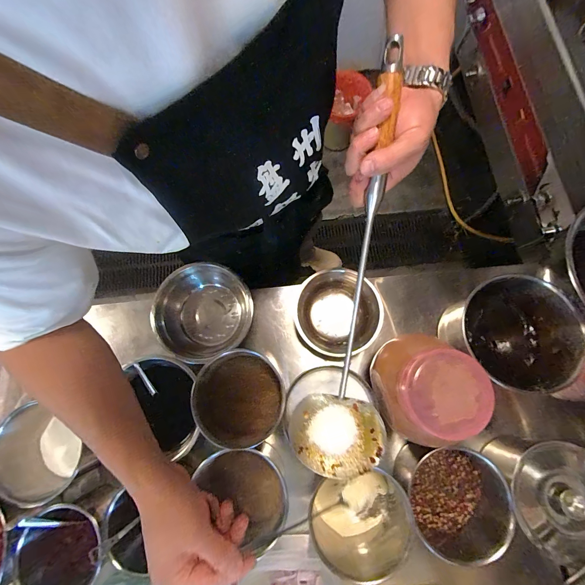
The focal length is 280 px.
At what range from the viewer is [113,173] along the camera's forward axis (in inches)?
8.44

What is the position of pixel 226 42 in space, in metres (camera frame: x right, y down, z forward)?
(-0.045, -0.171, 0.194)

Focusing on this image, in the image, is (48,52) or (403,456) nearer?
(48,52)

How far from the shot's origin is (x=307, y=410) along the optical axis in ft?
1.354

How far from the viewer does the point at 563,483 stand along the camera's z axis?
0.396 metres

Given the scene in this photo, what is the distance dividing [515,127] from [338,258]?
0.689m

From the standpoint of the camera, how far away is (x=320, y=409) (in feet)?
1.356

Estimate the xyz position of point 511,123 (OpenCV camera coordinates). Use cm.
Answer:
(59.1, -45.6, 76.9)

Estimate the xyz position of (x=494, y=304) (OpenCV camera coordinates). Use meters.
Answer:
(0.403, 0.024, 0.569)

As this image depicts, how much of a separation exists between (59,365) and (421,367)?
43.8cm

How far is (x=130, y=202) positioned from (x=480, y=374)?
44.6 cm

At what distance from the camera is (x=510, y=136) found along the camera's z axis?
2.567 ft

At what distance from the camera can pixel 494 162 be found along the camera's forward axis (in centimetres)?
87.1

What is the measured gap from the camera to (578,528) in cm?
36.7

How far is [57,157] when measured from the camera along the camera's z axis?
0.187m

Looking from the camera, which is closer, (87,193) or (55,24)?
(55,24)

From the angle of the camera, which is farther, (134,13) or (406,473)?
(406,473)

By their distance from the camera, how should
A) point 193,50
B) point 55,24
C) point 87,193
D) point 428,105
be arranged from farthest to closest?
1. point 428,105
2. point 87,193
3. point 193,50
4. point 55,24

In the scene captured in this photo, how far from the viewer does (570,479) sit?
0.396 meters

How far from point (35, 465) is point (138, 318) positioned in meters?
0.278

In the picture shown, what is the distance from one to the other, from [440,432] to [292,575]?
34.3cm

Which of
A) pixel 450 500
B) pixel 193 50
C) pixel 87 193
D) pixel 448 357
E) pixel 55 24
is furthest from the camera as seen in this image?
pixel 450 500

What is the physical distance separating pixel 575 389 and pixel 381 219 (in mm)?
979
